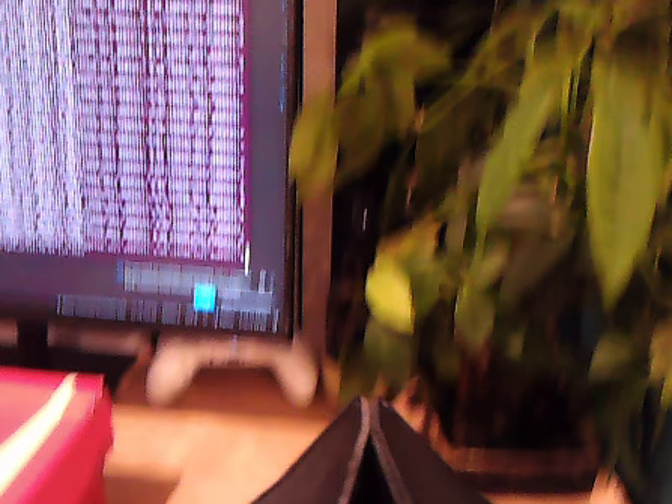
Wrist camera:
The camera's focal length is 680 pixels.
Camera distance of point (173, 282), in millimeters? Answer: 521 millimeters
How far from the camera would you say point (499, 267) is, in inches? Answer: 17.7 inches
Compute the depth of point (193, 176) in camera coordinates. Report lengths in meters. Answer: 0.494 meters
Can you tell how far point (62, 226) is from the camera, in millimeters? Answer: 520 millimeters
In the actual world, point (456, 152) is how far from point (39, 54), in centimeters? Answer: 32.0 centimeters
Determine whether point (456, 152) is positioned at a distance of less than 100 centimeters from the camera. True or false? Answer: True
